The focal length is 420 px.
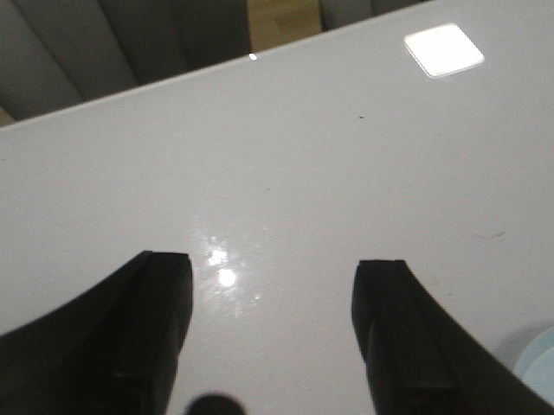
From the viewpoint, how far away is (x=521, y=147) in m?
0.517

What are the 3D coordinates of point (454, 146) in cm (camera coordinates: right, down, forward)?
(22.0, -5.2, 52.9)

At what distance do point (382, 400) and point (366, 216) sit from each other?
0.410 metres

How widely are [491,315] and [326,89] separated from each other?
1.182 ft

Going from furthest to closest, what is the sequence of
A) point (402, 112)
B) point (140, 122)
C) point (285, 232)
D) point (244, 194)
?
point (140, 122), point (402, 112), point (244, 194), point (285, 232)

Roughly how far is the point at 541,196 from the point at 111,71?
0.766 metres

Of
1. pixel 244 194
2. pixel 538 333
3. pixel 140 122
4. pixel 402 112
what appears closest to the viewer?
pixel 538 333

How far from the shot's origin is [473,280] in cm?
43.0

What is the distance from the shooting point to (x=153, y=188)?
546 millimetres

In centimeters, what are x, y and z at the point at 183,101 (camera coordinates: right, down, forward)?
(-14.0, -12.9, 63.4)

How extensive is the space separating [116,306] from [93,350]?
12mm

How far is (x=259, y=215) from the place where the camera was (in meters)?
0.504

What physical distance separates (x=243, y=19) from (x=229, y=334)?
1.904ft

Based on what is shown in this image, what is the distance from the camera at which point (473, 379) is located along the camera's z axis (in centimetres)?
7.1

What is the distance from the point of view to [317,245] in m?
0.473

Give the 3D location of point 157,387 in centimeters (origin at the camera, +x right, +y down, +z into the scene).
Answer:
(-2.3, 3.8, 8.2)

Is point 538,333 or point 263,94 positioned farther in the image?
point 263,94

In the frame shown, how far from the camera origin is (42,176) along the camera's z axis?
0.579 metres

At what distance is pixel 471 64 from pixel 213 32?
1.513ft

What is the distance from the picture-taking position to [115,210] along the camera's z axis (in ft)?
1.749

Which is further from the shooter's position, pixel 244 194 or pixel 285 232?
pixel 244 194

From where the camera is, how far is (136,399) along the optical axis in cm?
7.6

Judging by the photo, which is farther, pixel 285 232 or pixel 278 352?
pixel 285 232
